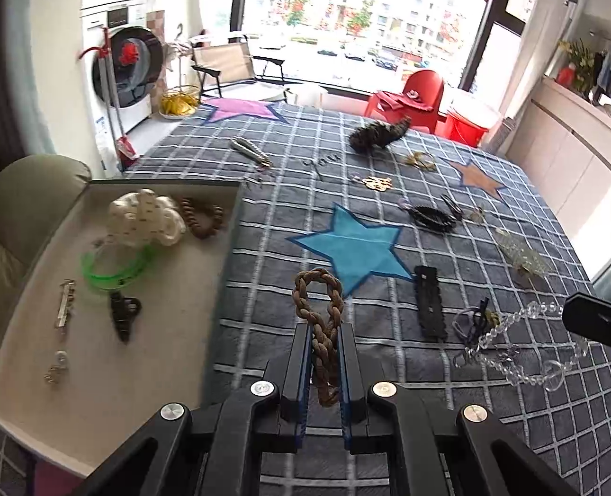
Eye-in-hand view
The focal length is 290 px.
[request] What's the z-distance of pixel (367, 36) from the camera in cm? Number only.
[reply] 164.7
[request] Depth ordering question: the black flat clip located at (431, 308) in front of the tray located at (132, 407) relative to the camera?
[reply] no
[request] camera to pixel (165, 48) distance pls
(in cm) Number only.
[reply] 133.2
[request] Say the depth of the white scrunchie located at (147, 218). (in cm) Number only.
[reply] 23.0
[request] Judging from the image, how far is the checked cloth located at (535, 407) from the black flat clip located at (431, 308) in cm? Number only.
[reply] 15.8
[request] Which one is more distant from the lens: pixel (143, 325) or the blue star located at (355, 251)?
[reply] blue star located at (355, 251)
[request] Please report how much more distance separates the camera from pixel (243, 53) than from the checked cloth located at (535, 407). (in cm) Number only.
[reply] 129.6
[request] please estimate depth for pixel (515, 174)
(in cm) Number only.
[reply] 53.6
